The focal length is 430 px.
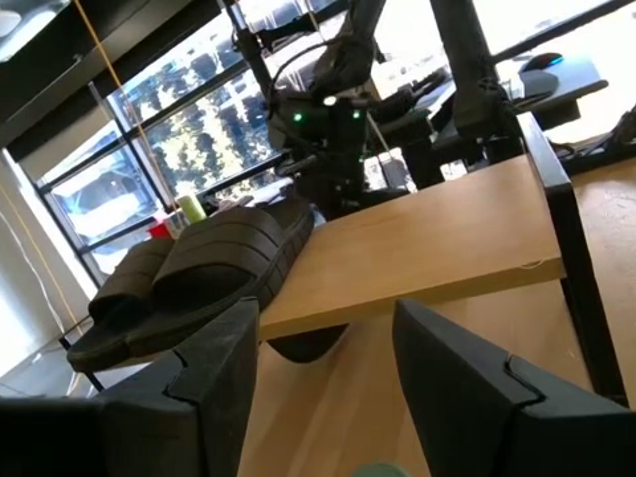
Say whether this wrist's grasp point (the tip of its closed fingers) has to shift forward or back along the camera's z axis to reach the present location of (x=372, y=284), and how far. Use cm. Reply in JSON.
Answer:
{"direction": "forward", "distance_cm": 15.3}

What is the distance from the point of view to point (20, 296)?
3.472 metres

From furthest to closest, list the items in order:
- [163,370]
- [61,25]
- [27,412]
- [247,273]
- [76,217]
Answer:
[76,217] → [61,25] → [247,273] → [163,370] → [27,412]

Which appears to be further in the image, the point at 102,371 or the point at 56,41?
the point at 56,41

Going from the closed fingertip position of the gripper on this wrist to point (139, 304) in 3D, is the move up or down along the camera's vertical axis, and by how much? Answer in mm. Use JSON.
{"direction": "down", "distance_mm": 38}

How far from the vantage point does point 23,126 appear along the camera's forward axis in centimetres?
348.4

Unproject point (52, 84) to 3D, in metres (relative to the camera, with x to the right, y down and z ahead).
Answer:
(-2.139, -1.242, 3.297)

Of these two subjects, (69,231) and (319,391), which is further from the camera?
(69,231)

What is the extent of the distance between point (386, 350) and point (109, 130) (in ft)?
11.829

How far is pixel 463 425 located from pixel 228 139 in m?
3.380

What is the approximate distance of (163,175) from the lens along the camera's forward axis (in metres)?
3.489

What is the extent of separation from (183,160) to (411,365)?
140.26 inches

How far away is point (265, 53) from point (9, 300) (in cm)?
338.4

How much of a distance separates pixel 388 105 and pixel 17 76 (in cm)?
353.5

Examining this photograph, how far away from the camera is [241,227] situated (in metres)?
0.351

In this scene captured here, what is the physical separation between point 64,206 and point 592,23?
416.4 cm

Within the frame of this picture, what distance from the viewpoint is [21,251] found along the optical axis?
3.555m

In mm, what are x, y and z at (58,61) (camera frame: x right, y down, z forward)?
(-2035, -1388, 3221)

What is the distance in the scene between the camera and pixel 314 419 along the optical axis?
1.336ft

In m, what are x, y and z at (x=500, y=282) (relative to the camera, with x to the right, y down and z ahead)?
(0.084, 0.021, 0.203)

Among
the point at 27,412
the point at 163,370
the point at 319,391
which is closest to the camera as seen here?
the point at 27,412

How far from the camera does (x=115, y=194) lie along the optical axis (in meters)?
3.647

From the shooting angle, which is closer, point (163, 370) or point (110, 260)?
point (163, 370)

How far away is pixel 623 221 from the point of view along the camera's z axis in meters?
0.497

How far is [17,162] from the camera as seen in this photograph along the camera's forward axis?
3668mm

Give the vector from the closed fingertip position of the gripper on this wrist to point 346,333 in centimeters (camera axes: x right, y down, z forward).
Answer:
(3.1, 9.7, 42.4)

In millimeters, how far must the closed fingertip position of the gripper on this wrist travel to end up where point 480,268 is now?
129
